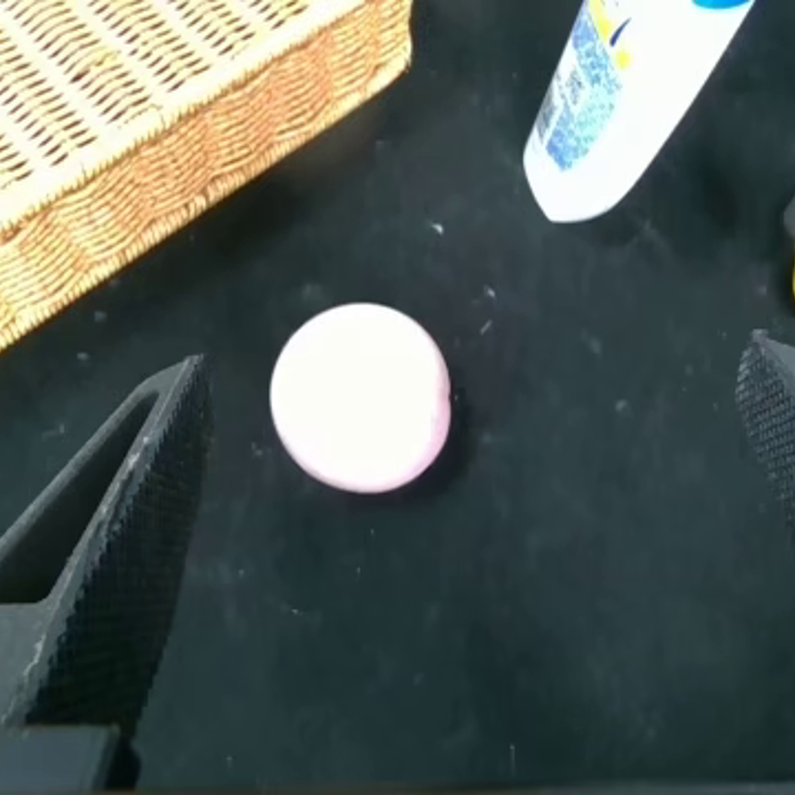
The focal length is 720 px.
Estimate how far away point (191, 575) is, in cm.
26.3
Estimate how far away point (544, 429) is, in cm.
29.2
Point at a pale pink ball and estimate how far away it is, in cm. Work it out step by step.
Location: (358, 389)
Edges: (359, 305), (359, 491)
Apparent size = 491 - 305 = 186 px
Actual size: about 6.6 cm
Distance from the camera = focal length * actual size / apparent size = 720 * 6.6 / 186 = 25.5 cm
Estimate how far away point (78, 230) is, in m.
0.258
